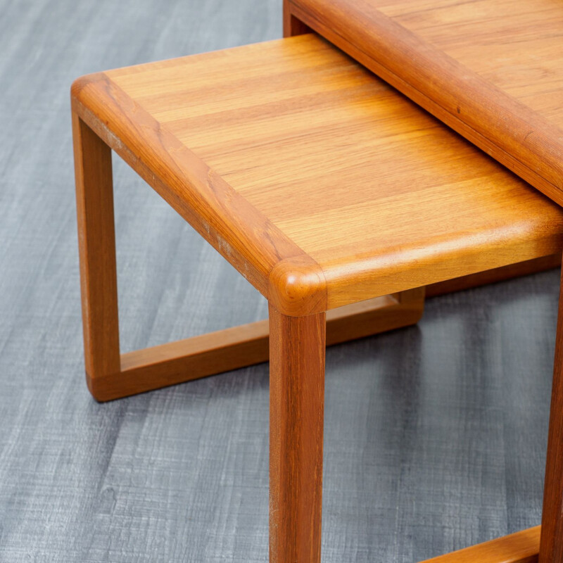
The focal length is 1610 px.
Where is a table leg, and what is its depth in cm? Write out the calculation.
Location: (96, 251)
Edge pixels: (74, 114), (104, 374)
Apparent span = sqrt((104 - 74)^2 + (374 - 114)^2) = 262 px
Actual span ≈ 30.0 cm
Depth = focal length * actual span / apparent span = 1610 * 30.0 / 262 = 184.4 cm
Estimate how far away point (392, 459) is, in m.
1.85
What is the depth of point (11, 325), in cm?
207.1
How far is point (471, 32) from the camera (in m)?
1.75
